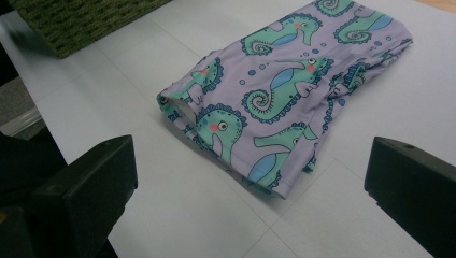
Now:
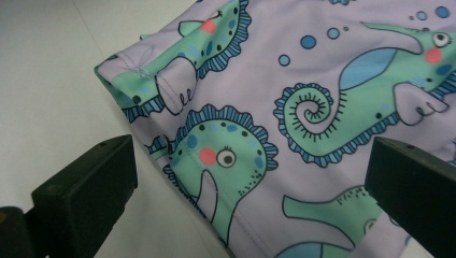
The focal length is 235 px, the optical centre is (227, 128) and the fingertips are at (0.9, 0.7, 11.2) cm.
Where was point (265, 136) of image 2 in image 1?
[239, 114]
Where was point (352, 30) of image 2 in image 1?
[270, 64]
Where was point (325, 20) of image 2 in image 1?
[257, 62]
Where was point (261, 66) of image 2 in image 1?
[232, 86]
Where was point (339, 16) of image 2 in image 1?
[264, 60]
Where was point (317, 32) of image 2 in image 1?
[255, 68]
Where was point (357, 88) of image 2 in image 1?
[279, 87]
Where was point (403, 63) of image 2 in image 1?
[298, 74]
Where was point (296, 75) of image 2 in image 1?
[249, 87]
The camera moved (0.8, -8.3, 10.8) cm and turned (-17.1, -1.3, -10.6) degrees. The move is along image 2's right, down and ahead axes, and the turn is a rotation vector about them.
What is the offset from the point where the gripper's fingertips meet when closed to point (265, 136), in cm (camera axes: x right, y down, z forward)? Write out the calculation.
Match in image 1: (239, 114)
Lens distortion: small
Without the rotation = (239, 114) rotated by (17.1, 1.3, 10.6) degrees = (255, 44)
Parallax in y = 44 - 136 = -92 px
Pixels from centre = 44 - 128 = -84 px
Depth = (focal length * move down - pixels from centre * move ahead) / parallax = (235 * (-8.3) - (-84) * 10.8) / (-92) = (-1950.5 - (-907.2)) / (-92) = -1043.3 / (-92) = 11.3 cm
Right of the camera = (x - centre x) * depth / focal length = (265 - 227) * 11.3 / 235 = 1.8 cm
Down from the camera = (y - centre y) * depth / focal length = (136 - 128) * 11.3 / 235 = 0.4 cm
Offset = (right, down, depth) - fingertips = (1.8, 0.4, 11.3) - (0.9, 0.7, 11.2) = (0.9, -0.3, 0.1) cm
If I closed now, would that point be between the fingertips? yes
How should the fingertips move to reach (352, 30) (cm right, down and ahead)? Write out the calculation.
Match in image 1: (270, 64)
Lens distortion: small
Without the rotation = (270, 64) rotated by (17.1, 1.3, 10.6) degrees = (301, -9)
Parallax in x = 301 - 352 = -51 px
Pixels from centre = 301 - 227 = 74 px
Depth = (focal length * move right - pixels from centre * move ahead) / parallax = (235 * 0.8 - 74 * 10.8) / (-51) = (188 - 799.2) / (-51) = -611.2 / (-51) = 12.0 cm
Right of the camera = (x - centre x) * depth / focal length = (352 - 227) * 12.0 / 235 = 6.4 cm
Down from the camera = (y - centre y) * depth / focal length = (30 - 128) * 12.0 / 235 = -5.0 cm
Offset = (right, down, depth) - fingertips = (6.4, -5.0, 12.0) - (0.9, 0.7, 11.2) = (5.5, -5.7, 0.8) cm
If I closed now, would that point be between the fingertips? no
